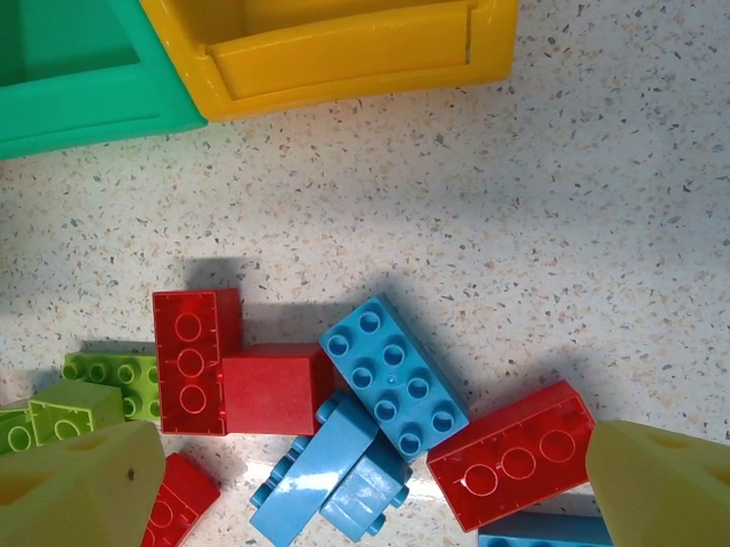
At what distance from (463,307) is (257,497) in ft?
0.389

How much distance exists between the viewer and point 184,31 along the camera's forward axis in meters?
0.151

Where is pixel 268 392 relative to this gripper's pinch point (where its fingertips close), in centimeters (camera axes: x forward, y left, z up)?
(8.6, 4.1, -1.1)

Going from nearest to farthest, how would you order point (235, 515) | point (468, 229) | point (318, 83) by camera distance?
point (318, 83) < point (468, 229) < point (235, 515)

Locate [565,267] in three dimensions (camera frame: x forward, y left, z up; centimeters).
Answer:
(18.4, -8.2, 0.4)

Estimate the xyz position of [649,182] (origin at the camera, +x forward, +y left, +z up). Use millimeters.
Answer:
(177, -113, 38)

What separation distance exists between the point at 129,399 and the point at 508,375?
0.575 ft

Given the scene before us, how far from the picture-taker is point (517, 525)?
0.601 feet

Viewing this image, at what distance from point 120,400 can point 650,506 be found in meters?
0.212

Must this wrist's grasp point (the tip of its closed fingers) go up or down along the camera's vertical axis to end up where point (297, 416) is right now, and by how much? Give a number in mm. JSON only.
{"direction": "down", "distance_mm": 20}

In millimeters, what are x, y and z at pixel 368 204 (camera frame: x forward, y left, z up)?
(199, -1, 33)

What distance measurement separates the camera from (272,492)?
0.181 meters

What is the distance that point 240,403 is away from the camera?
0.596 ft

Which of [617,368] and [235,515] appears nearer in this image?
[617,368]

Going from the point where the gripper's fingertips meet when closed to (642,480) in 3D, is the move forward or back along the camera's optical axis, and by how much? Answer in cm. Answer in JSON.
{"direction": "back", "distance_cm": 1.8}

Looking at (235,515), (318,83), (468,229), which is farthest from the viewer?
(235,515)

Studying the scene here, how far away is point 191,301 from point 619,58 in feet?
0.670

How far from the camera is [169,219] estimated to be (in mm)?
219

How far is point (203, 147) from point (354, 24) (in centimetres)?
10.1

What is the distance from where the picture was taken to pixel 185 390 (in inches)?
7.77

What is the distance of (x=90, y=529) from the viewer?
0.071m

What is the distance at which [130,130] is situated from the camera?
0.609 ft

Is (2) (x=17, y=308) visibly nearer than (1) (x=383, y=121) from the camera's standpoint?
No

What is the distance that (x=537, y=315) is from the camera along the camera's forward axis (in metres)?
0.187

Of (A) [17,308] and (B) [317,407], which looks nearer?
(B) [317,407]

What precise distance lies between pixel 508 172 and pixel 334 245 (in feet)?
0.266

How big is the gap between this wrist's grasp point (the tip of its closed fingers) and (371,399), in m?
0.091
